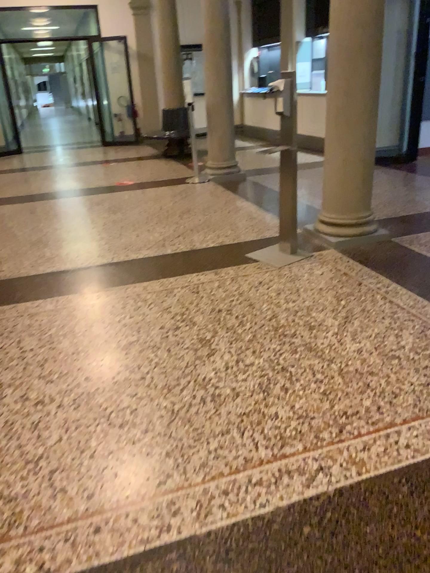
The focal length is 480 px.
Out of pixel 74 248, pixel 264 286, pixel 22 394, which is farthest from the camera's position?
pixel 74 248

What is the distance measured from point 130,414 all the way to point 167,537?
66cm

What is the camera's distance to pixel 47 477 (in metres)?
1.78

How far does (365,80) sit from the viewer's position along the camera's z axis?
11.6 feet

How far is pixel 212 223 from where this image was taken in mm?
4668

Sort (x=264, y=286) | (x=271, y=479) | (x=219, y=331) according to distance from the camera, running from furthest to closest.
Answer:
(x=264, y=286), (x=219, y=331), (x=271, y=479)

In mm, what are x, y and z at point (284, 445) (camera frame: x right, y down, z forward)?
(274, 644, 1856)

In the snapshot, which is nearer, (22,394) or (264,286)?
(22,394)

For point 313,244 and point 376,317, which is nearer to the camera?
point 376,317

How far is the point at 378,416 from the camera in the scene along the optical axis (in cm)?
198

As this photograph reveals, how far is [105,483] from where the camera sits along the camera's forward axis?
1.74 m

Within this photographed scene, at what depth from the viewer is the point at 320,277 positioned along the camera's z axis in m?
3.41

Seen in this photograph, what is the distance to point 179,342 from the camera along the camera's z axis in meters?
2.66

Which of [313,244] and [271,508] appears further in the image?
[313,244]

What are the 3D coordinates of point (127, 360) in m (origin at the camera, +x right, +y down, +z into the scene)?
(-0.46, 0.42, 2.52)

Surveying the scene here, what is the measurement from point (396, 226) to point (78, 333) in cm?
291

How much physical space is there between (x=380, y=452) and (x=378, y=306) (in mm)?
1301

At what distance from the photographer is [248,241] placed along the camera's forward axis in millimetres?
4109

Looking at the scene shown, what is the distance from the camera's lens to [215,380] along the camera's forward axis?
229cm

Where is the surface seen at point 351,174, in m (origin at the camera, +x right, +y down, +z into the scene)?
(1.10, -0.84, 3.79)

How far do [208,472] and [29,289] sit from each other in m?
2.32

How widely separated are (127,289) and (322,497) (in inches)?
85.8

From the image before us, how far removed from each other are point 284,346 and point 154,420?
0.86m
